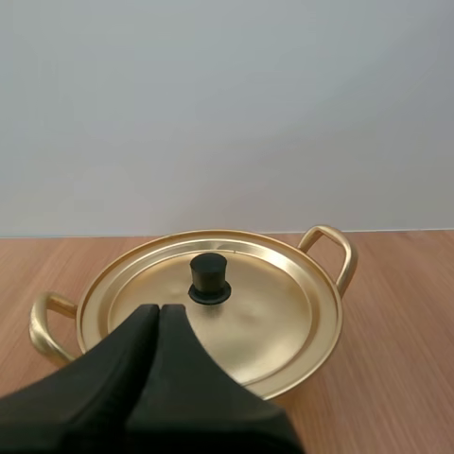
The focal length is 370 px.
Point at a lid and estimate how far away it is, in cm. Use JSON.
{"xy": [263, 306], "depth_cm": 22.1}
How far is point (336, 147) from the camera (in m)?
0.39
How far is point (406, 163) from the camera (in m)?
0.40
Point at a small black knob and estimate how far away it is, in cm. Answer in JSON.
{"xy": [210, 288], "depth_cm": 22.3}
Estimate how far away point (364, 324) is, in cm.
30.3
